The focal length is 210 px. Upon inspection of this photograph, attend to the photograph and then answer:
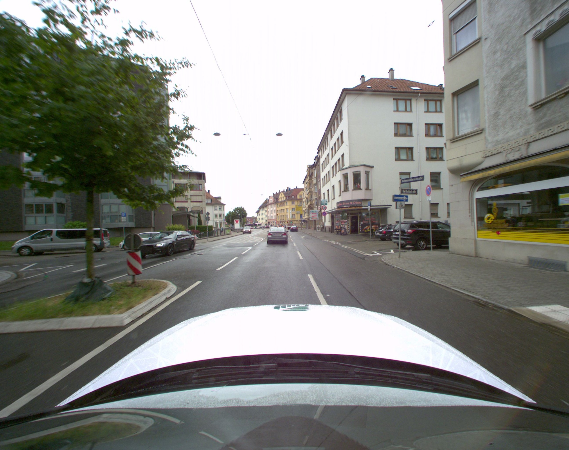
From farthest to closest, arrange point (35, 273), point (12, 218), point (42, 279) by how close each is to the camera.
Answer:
point (12, 218) > point (35, 273) > point (42, 279)

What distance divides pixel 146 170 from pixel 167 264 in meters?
5.99

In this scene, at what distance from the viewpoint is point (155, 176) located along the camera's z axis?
4.59m

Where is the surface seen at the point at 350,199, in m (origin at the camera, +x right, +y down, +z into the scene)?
(6.61, -2.51, 22.63)

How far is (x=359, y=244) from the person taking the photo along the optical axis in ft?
51.1

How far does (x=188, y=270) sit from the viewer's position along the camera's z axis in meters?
7.39

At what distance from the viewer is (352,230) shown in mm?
28774

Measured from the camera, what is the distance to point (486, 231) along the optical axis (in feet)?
25.9

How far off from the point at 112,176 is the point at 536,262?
11.3 m

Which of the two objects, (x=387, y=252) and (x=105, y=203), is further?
(x=105, y=203)

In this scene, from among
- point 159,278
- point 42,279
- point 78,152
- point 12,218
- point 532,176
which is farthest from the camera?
point 12,218

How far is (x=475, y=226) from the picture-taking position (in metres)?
8.23

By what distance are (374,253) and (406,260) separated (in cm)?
233

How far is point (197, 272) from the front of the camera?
6831 millimetres

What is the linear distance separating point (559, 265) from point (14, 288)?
15.8 metres

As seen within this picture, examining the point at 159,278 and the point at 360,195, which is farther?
the point at 360,195

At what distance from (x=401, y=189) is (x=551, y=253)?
19.4 m

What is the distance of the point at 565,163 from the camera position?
550 cm

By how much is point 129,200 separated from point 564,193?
11.1 meters

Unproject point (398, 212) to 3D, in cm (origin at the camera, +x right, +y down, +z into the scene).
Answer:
(1242, -121, 2394)

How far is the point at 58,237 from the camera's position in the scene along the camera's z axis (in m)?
16.1

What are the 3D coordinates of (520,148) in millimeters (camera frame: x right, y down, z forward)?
(7086, -2263, 6503)

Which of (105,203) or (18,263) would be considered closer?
(18,263)
